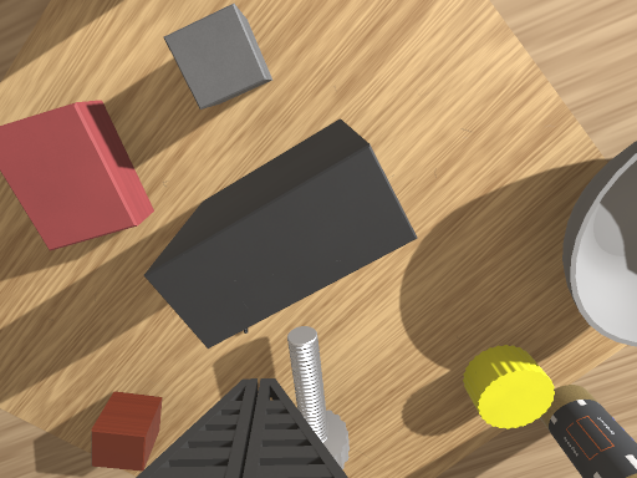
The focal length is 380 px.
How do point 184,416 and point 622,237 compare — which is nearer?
point 622,237

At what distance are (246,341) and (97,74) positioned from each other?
0.612ft

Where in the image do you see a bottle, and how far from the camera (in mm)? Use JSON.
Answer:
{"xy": [590, 435], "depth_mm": 263}

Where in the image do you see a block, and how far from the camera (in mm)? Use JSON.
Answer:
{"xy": [219, 56], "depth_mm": 159}

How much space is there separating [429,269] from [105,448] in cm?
25.0

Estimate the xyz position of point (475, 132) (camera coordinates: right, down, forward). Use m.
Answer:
(0.092, -0.062, 0.221)

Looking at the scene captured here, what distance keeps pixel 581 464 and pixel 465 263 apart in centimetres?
16.2

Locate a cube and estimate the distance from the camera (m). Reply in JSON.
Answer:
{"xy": [126, 431], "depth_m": 0.253}

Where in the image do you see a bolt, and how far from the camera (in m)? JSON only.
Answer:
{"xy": [314, 392], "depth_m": 0.250}

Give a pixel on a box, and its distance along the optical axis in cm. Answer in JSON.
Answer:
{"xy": [281, 235], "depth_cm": 13.6}

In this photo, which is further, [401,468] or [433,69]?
[401,468]

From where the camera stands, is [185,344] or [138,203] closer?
[138,203]

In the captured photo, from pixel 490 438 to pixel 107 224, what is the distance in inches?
13.17

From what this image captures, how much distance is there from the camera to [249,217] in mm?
133

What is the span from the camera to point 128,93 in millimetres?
204

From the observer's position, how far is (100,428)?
0.250m

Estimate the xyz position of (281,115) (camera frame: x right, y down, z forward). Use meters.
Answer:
(-0.021, -0.069, 0.212)

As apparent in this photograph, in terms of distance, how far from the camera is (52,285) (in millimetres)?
245

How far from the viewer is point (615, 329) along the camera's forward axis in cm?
23.3

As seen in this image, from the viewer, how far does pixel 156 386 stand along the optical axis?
0.281 m

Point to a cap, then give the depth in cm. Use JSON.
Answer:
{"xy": [508, 386], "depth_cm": 26.3}

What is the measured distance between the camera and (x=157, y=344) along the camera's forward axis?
26.6 cm

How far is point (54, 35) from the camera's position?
192 mm
